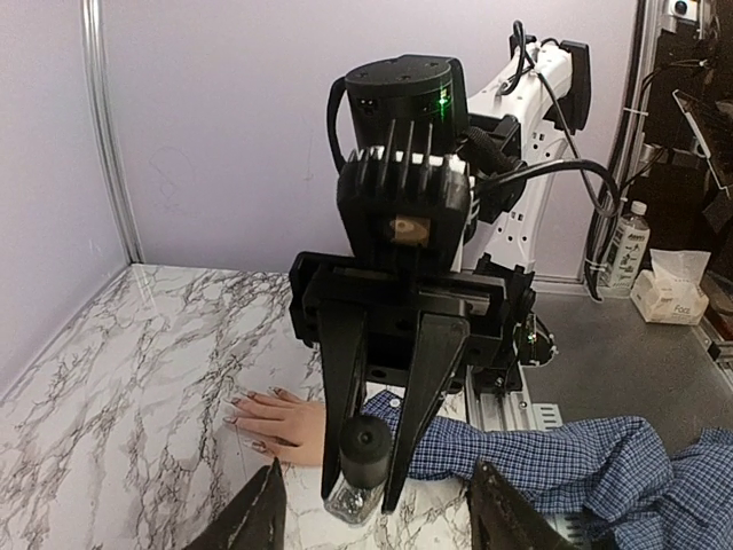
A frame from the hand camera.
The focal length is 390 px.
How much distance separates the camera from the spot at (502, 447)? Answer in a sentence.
The depth of the spot at (502, 447) is 36.5 cm.
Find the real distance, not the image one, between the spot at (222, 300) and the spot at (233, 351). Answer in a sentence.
The spot at (233, 351) lies at a distance from the spot at (222, 300) of about 13.8 cm.
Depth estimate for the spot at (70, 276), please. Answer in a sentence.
The spot at (70, 276) is at a depth of 60.6 cm.
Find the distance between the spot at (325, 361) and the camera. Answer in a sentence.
In camera coordinates, the spot at (325, 361) has a depth of 14.8 cm.
